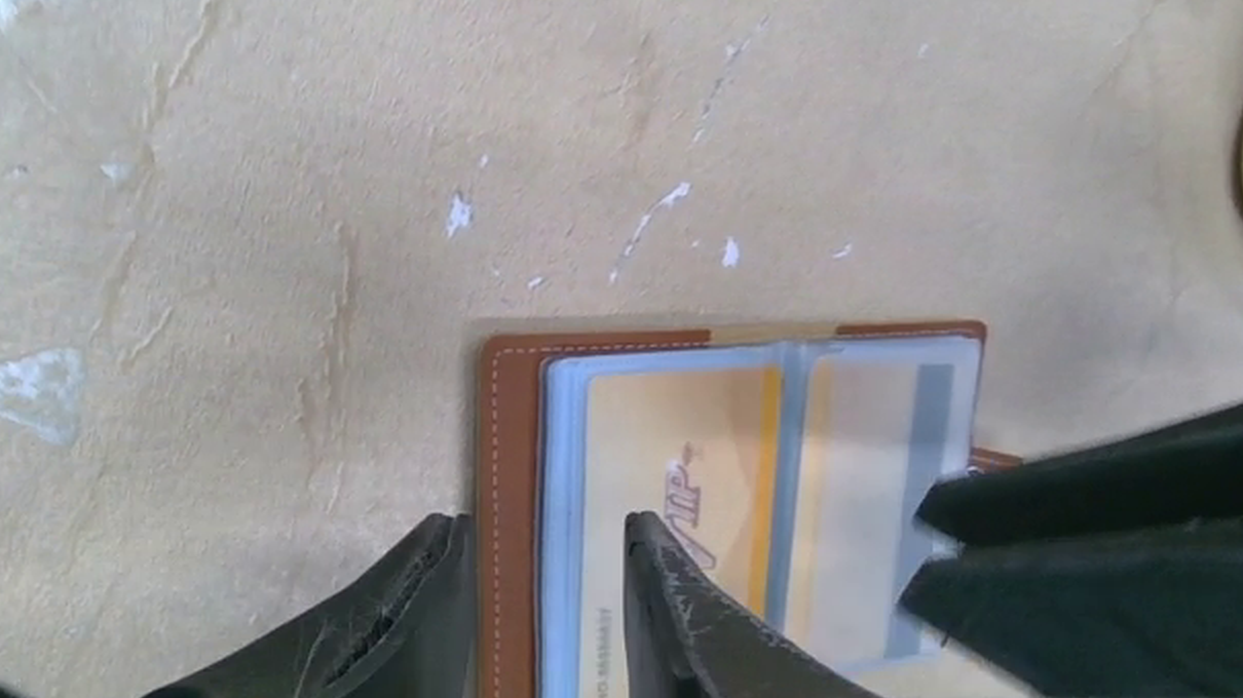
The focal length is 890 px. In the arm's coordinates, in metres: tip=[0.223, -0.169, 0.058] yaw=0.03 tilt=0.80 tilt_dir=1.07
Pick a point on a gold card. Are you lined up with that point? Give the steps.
Gold card: pixel (679, 425)
Where the gripper would land if lowered straight down: (446, 464)
Gap right in the image: about 0.053 m
Gap up in the image: about 0.005 m
Image right, in the arm's axes = (cos(yaw), sin(yaw)) = (cos(0.03), sin(0.03)) = (1.000, 0.030)
Image up, in the arm's axes = (-sin(yaw), cos(yaw)) = (-0.030, 1.000)
Move = gap right * image right + gap up * image up = 0.053 * (1.000, 0.030) + 0.005 * (-0.030, 1.000) = (0.053, 0.007) m
New position = tip + move = (0.223, -0.169) + (0.053, 0.007) = (0.276, -0.162) m
Distance to move = sqrt(0.053^2 + 0.007^2) = 0.053 m
Lined up (within 0.02 m)? 0.053 >= 0.02, so no
